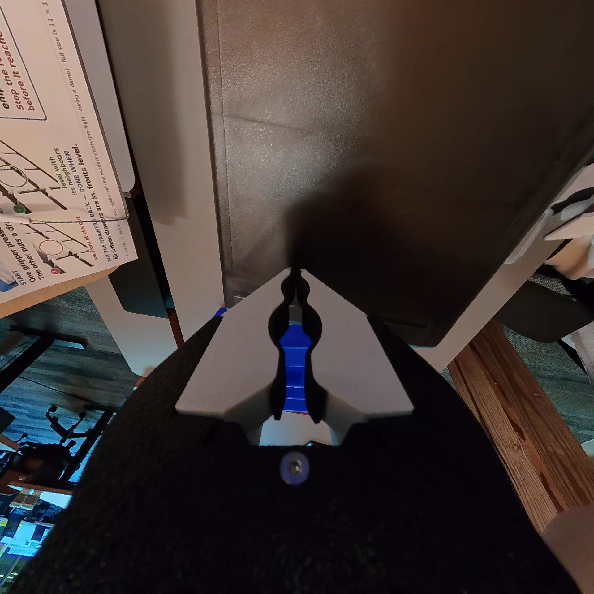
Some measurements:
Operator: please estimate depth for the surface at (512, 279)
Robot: 0.379 meters.
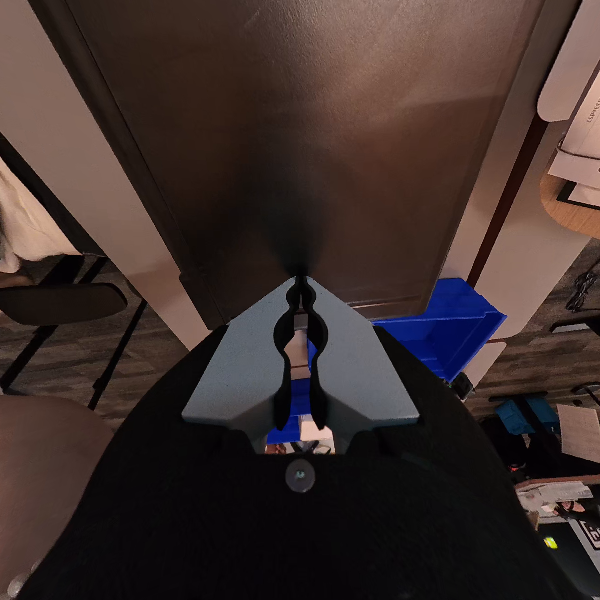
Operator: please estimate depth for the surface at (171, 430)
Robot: 0.061 meters.
